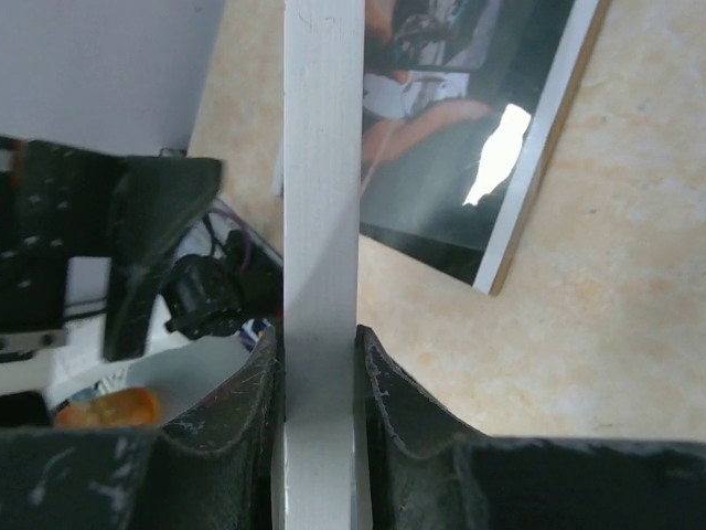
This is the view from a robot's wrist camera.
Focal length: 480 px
50 cm — is the spot at <613, 400> closer than that to the camera? Yes or no?
Yes.

100 cm — is the spot at <483, 327> closer than that to the camera? Yes or no?
Yes.

22 cm — is the spot at <426, 148> closer than that to the camera? Yes or no?
No.

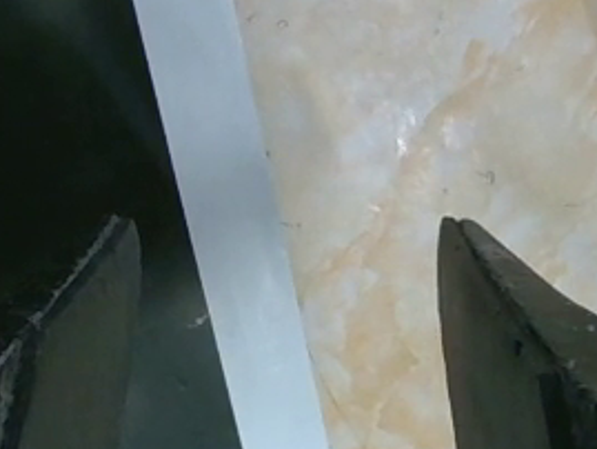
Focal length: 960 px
20 cm — is the spot at <453, 227> closer than that to the camera? Yes or no?
Yes.

19 cm — is the spot at <65, 354> closer than that to the camera? Yes or no?
Yes.

10 cm — is the spot at <305, 263> closer than that to the camera? Yes or no?
No.

